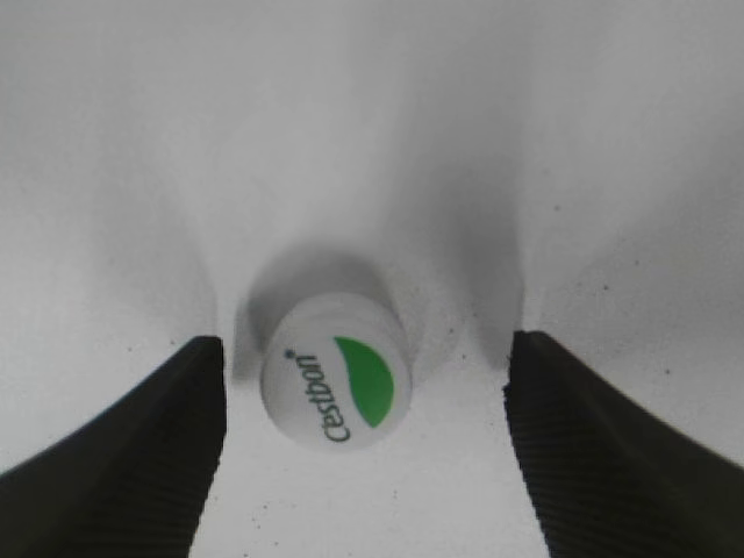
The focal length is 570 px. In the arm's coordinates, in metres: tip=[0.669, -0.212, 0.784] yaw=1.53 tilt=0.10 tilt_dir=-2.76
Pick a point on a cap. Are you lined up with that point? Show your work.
Cap: pixel (336, 383)
Going straight down, the gripper lands at: (369, 377)
Offset right in the picture ≈ -0.006 m
Offset up in the picture ≈ 0.006 m
Picture right, in the arm's axes = (cos(yaw), sin(yaw)) = (cos(1.53), sin(1.53)) = (0.041, 0.999)
Picture up, in the arm's axes = (-sin(yaw), cos(yaw)) = (-0.999, 0.041)
Move = offset right × picture right + offset up × picture up = -0.006 × (0.041, 0.999) + 0.006 × (-0.999, 0.041) = (-0.006, -0.006) m
Target = tip + move = (0.669, -0.212) + (-0.006, -0.006) = (0.663, -0.218) m
Distance to move = √((-0.006)² + (-0.006)²) = 0.008 m
Lined up (within 0.02 m)? 0.008 < 0.02, so yes
